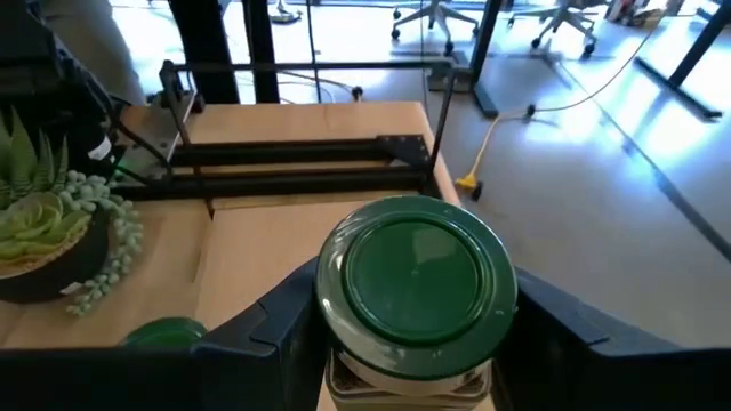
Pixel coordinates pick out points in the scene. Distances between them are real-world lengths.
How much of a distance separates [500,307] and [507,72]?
257.0cm

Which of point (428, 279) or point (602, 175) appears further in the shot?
point (602, 175)

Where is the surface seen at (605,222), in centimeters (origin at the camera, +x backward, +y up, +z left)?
(-149.9, -6.7, -95.5)

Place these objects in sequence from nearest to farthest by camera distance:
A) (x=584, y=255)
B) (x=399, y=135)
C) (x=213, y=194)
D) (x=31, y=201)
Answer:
(x=31, y=201) < (x=213, y=194) < (x=399, y=135) < (x=584, y=255)

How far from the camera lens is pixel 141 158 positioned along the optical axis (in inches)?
15.88

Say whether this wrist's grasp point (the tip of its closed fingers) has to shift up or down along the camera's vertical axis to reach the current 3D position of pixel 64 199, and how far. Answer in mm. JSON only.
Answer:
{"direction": "up", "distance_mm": 24}

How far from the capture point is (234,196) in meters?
0.405

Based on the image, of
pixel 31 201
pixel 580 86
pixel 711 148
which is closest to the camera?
pixel 31 201

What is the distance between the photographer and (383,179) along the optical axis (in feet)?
1.343

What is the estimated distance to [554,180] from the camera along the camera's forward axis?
1.654 metres

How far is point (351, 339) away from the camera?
0.073 metres

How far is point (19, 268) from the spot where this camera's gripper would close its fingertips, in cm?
30.3

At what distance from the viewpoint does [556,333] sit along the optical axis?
6.6 cm

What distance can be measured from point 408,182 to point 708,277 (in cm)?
153.0

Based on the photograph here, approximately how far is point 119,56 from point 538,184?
1.569 metres

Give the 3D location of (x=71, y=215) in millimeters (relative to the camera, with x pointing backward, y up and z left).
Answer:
(-290, -8, 238)

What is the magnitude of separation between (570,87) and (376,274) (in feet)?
8.541

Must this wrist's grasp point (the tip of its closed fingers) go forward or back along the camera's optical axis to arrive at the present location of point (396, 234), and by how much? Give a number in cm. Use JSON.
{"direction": "back", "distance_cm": 2.5}

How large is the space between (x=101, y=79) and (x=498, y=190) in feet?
4.699

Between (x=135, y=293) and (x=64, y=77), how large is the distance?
0.191m

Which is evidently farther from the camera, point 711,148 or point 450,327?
point 711,148

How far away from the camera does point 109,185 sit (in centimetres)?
35.0

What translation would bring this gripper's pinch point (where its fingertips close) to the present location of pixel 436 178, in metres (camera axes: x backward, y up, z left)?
(-0.306, 0.049, -0.062)

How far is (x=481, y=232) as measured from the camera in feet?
0.277

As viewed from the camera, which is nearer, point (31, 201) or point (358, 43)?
point (31, 201)

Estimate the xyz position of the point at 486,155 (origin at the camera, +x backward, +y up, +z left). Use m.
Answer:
(-1.753, 0.237, -0.540)

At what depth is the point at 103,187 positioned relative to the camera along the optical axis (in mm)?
319
